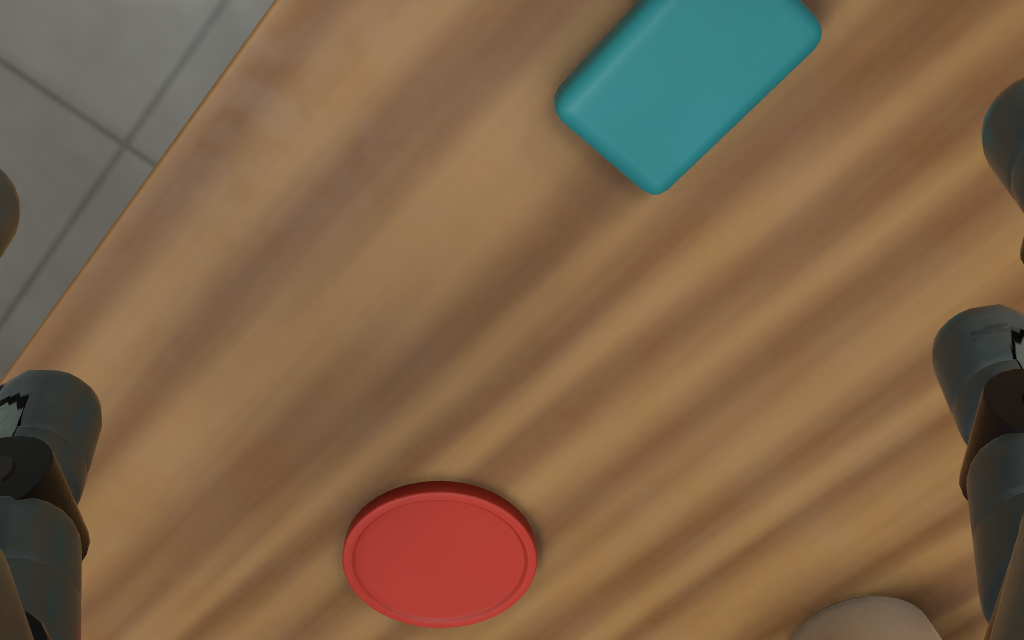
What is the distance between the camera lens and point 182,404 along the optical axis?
0.441 m

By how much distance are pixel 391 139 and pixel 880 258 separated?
220mm

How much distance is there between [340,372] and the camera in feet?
1.421

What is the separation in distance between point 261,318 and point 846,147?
0.864 feet

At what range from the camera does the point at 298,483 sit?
0.470 meters

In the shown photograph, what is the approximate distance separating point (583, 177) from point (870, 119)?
11.8 cm

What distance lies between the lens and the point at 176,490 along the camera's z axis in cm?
47.0

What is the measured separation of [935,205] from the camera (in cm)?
39.4

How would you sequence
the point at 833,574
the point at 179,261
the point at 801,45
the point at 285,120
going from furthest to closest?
the point at 833,574 → the point at 179,261 → the point at 285,120 → the point at 801,45

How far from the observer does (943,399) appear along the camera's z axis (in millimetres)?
452

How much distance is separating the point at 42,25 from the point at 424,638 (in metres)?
0.944

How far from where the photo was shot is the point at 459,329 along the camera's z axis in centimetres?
42.2

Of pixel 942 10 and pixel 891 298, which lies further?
pixel 891 298

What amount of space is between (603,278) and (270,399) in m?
0.169

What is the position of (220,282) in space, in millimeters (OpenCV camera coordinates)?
(-128, -17, 405)

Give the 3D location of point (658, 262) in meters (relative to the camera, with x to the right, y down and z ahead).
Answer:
(0.065, -0.025, 0.406)

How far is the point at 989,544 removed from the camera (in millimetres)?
107

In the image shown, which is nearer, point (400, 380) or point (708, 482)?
point (400, 380)

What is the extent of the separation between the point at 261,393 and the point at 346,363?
4.5 centimetres

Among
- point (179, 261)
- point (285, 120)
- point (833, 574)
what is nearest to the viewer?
point (285, 120)

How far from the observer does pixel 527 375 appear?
0.437 m

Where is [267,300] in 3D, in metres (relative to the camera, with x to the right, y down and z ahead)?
(-0.109, -0.009, 0.411)

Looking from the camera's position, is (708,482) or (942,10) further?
(708,482)
